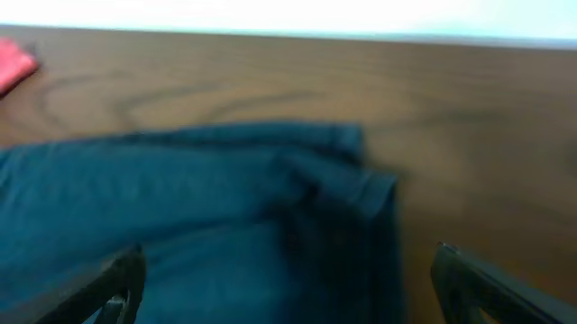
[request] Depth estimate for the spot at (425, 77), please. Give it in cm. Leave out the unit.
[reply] 21.4
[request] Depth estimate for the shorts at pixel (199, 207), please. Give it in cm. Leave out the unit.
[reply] 20.0
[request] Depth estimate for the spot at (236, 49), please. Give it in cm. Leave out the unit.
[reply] 27.4
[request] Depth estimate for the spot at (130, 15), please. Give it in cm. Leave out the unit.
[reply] 31.2
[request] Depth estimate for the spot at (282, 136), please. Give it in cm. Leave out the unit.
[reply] 21.5
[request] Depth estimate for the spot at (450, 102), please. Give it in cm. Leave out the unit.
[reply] 20.0
